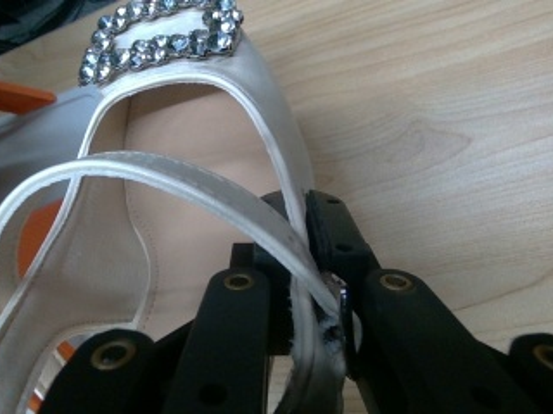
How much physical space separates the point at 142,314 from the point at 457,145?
0.538ft

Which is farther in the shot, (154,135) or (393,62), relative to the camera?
(393,62)

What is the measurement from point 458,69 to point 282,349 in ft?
0.567

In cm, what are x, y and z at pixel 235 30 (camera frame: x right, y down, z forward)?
(-1.2, -5.4, 11.3)

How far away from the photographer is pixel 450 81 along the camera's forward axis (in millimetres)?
190

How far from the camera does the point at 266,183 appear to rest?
0.164 meters

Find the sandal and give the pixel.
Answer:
(178, 163)

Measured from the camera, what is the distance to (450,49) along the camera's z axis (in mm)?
194

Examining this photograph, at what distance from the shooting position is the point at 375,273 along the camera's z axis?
78 mm

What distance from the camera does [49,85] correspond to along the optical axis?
11.78 inches

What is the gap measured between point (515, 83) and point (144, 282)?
0.193 metres

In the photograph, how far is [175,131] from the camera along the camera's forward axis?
0.164 meters

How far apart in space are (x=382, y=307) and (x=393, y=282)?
0.40 inches

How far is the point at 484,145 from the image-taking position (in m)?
0.177

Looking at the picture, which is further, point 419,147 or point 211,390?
point 419,147

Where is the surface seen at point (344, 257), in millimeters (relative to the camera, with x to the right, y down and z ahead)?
(14, 11, 81)

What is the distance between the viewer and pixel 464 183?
0.176m
